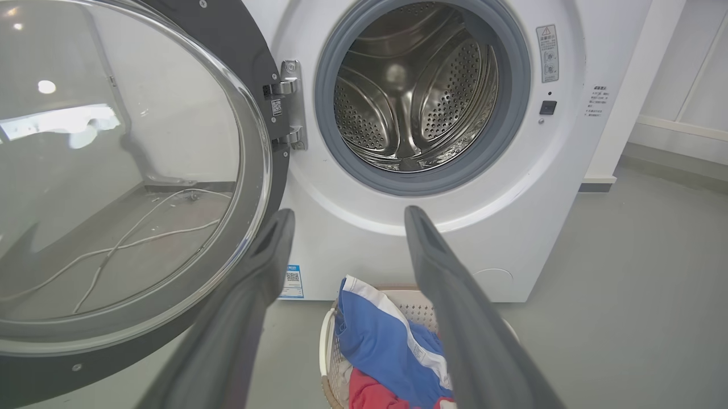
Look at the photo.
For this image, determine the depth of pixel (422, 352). 19.0 in.
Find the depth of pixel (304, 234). 22.2 in.
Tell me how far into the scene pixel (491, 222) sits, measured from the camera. 21.2 in.
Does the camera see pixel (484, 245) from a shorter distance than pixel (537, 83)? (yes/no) No.
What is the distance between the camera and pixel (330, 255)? 23.3 in.
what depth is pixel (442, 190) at 20.7 in.
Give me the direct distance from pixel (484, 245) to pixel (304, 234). 14.4 in.
